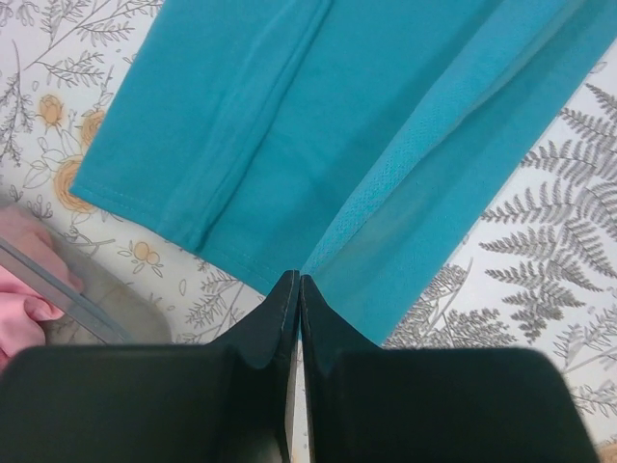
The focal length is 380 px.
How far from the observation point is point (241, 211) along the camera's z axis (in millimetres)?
249

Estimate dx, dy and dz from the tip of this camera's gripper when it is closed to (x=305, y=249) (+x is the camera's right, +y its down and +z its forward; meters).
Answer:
(0.004, -0.009, 0.098)

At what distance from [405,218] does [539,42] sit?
0.375 ft

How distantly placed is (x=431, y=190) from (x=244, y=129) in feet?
0.398

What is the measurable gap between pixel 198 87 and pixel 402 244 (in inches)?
6.45

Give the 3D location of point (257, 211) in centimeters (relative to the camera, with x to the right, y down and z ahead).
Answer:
(-2.8, -1.5, 24.8)

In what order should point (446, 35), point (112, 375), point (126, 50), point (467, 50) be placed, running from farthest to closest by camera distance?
point (126, 50)
point (446, 35)
point (467, 50)
point (112, 375)

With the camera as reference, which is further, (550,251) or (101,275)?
(101,275)

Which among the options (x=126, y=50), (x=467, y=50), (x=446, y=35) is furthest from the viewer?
(x=126, y=50)

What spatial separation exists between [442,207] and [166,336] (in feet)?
0.669

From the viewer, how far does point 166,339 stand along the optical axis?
26.6 cm

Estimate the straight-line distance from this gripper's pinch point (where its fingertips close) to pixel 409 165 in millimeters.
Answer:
83

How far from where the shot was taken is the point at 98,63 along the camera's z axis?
25.5cm

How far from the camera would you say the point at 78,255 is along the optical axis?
0.882 ft

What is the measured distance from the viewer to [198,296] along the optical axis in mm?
263

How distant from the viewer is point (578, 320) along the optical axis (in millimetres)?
232

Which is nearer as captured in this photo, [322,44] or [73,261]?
[322,44]

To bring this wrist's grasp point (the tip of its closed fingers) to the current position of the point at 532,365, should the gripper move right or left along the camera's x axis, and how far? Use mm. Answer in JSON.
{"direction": "right", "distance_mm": 21}

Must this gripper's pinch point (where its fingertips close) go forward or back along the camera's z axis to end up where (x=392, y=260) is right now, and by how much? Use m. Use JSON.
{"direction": "forward", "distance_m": 0.076}

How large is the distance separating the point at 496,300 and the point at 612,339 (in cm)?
7.2

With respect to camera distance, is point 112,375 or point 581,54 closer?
point 112,375

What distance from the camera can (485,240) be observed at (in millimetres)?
234

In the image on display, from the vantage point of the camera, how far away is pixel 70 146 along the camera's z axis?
10.40 inches

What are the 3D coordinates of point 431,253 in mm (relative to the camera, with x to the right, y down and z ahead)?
(79, 11, 229)

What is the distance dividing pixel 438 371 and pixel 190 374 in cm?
2.1

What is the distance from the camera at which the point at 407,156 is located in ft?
0.606

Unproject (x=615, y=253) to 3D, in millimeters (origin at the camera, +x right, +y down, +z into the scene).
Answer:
(189, 11, 225)
